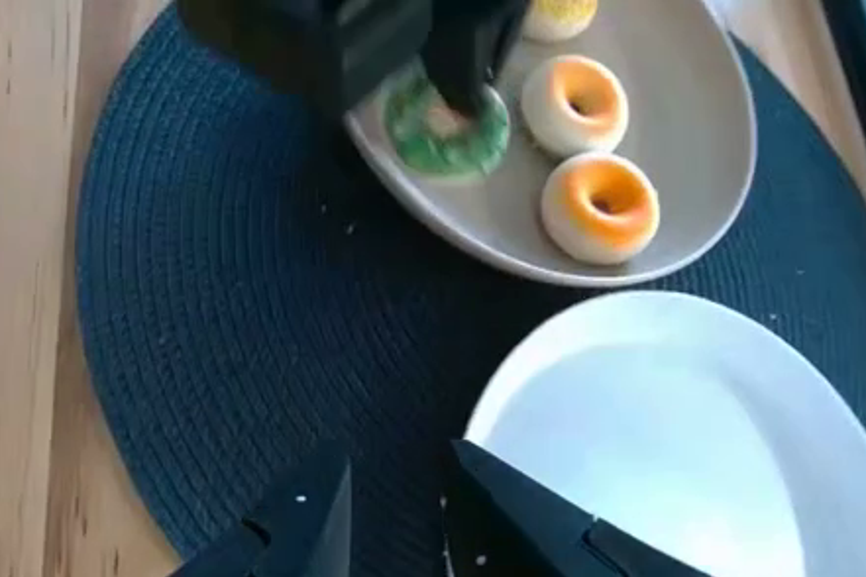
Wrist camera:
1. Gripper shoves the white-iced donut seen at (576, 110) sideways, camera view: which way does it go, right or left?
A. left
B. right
B.
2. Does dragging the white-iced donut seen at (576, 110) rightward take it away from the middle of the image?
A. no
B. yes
B.
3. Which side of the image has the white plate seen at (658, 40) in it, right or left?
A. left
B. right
B.
